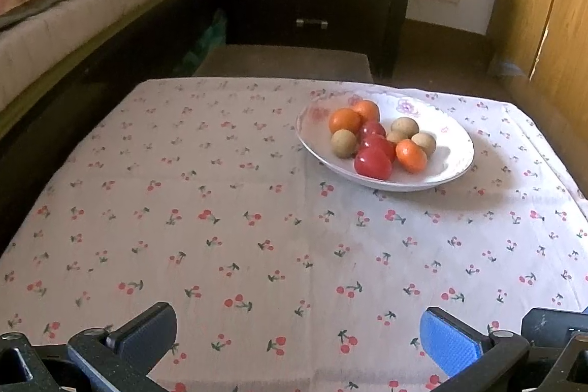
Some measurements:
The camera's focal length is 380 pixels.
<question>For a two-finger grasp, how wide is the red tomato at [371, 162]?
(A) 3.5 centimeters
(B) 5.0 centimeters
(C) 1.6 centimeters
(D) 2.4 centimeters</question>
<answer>A</answer>
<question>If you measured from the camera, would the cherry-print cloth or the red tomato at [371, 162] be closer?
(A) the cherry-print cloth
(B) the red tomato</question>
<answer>A</answer>
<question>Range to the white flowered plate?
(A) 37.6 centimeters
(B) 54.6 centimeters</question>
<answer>A</answer>
